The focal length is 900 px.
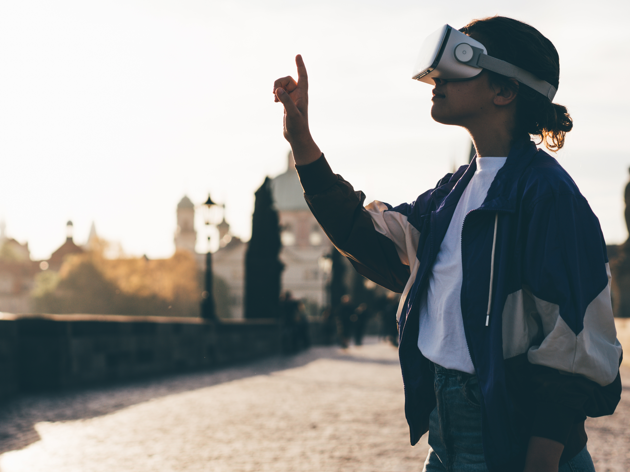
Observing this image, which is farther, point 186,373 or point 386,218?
point 186,373

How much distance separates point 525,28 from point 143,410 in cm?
778

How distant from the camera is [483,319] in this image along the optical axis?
5.30 feet

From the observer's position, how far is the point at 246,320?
23.9m

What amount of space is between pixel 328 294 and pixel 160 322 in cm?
3113

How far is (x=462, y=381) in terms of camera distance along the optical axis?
5.50 ft

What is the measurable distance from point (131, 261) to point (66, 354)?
61992 millimetres

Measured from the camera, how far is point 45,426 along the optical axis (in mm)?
7613

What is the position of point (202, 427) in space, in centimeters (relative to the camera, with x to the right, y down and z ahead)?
(-96, 164, 770)

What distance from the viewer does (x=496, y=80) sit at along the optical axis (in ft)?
5.97

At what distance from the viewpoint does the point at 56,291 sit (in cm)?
7219

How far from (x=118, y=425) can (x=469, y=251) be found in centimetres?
657

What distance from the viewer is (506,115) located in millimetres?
1839

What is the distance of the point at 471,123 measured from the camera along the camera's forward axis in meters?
1.85

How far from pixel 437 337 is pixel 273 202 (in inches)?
1089

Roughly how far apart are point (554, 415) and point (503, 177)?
0.45 meters

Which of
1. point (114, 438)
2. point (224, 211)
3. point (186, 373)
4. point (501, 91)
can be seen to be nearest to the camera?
point (501, 91)

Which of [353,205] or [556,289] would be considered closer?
[556,289]

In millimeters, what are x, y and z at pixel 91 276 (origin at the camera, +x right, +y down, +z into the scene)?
(-17802, 3260, 71359)

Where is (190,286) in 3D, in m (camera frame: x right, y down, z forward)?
(-10.12, 4.10, 73.16)

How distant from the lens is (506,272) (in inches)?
63.6

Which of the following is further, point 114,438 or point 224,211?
point 224,211

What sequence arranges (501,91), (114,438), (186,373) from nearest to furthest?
(501,91), (114,438), (186,373)
